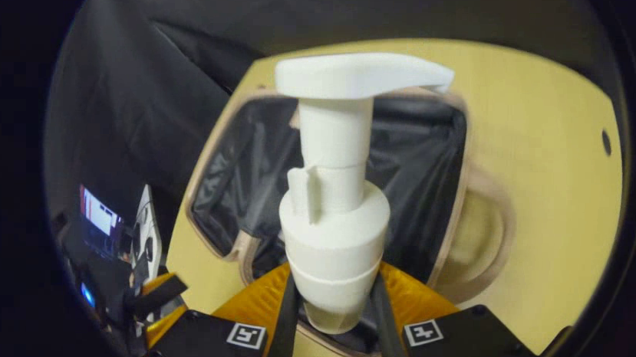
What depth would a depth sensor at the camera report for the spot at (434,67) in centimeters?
6.4
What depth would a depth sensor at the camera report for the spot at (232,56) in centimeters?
54.7
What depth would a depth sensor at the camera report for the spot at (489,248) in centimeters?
23.5
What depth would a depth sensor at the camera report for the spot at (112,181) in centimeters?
83.8
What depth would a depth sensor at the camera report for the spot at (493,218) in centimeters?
24.5
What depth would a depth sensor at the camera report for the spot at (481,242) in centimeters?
24.2
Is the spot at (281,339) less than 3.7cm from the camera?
No
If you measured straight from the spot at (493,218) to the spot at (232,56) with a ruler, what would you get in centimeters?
66.5
